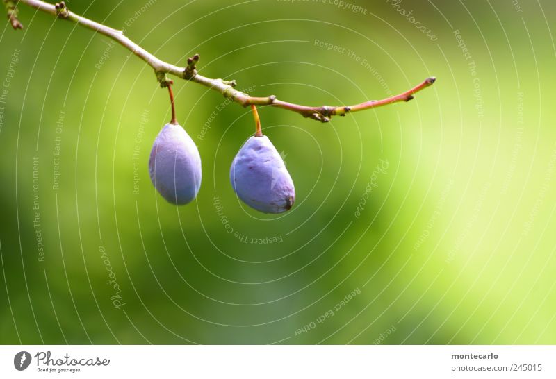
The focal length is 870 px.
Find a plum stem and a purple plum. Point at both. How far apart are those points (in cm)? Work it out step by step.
Plum stem: at (172, 104), depth: about 42.0 cm
Purple plum: at (175, 165), depth: about 41.0 cm
Gap across the image: about 3.0 cm
Depth gap = 42.0 - 41.0 = 1.0 cm
Straight-line distance = sqrt(gap across the image^2 + depth gap^2) = sqrt(3.0^2 + 1.0^2) = 3.2 cm
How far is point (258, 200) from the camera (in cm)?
41.4
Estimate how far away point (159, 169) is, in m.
0.41
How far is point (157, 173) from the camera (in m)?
0.42
